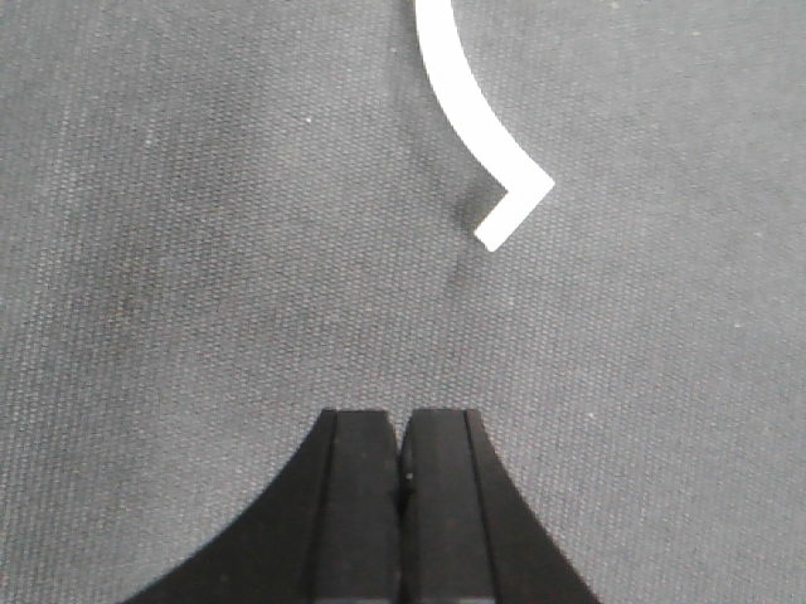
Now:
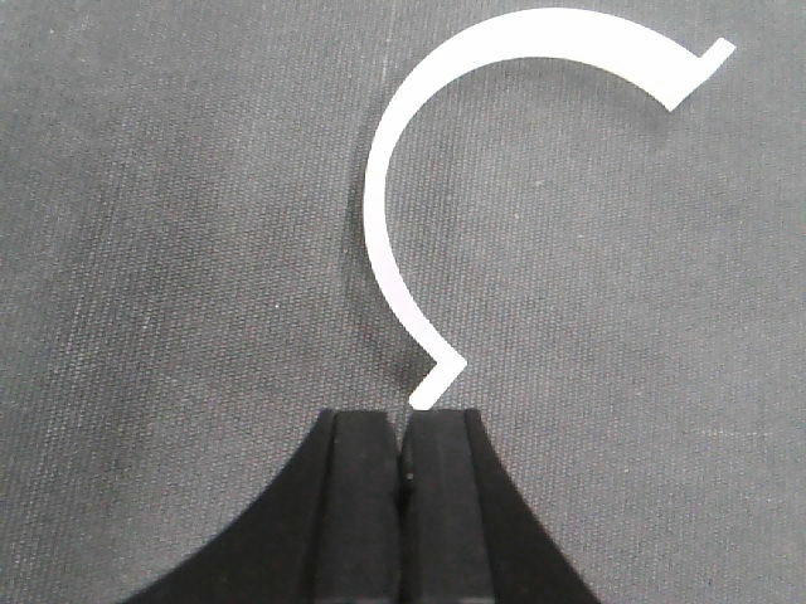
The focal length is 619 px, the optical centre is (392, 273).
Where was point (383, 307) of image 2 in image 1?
[441, 123]
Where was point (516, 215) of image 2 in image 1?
[615, 4]
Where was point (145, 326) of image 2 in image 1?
[146, 142]
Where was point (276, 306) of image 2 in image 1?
[308, 120]
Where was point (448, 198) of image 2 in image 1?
out of view
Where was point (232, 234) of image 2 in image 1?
[250, 26]
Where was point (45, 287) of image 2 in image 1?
[22, 92]
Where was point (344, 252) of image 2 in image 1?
[392, 51]
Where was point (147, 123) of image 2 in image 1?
out of view
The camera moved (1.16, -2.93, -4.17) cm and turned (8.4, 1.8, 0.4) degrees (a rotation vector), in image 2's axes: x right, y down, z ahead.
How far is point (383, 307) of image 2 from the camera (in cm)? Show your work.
Same point in image 1: (441, 123)
Lens distortion: small
Corrected for the turn = (441, 123) rotated by (-8.4, -1.8, -0.4) degrees = (420, 216)
Shift in y = 216 - 307 = -91 px
Pixels from centre = 216 - 273 = -57 px
Depth = (focal length * move down - pixels from centre * move ahead) / shift = (619 * (-2.93) - (-57) * (-4.17)) / (-91) = (-1813.67 - 237.69) / (-91) = -2051.36 / (-91) = 22.5 cm
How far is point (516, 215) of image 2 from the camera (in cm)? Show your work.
Same point in image 1: (615, 4)
Lens distortion: small
Corrected for the turn = (615, 4) rotated by (-8.4, -1.8, -0.4) degrees = (581, 107)
Shift in y = 107 - 215 = -108 px
Pixels from centre = 107 - 273 = -166 px
Depth = (focal length * move down - pixels from centre * move ahead) / shift = (619 * (-2.93) - (-166) * (-4.17)) / (-108) = (-1813.67 - 692.22) / (-108) = -2505.89 / (-108) = 23.2 cm
